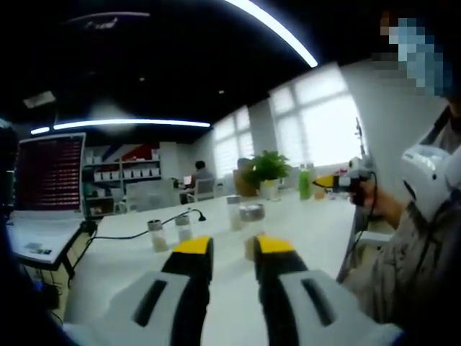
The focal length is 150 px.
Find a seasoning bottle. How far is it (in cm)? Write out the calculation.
Location: (252, 214)
Endpoints: (242, 233), (264, 231)
Apparent size = sqrt((264 - 242)**2 + (233 - 231)**2) = 22 px
Actual size ~ 4.6 cm
Depth = focal length * actual size / apparent size = 150 * 4.6 / 22 = 31.4 cm
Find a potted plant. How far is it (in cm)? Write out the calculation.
Location: (271, 167)
Endpoints: (256, 188), (279, 153)
Apparent size = sqrt((279 - 256)**2 + (188 - 153)**2) = 42 px
Actual size ~ 33.3 cm
Depth = focal length * actual size / apparent size = 150 * 33.3 / 42 = 118.9 cm
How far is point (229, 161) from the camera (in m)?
4.215
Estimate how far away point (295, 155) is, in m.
2.685
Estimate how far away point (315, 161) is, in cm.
238.1
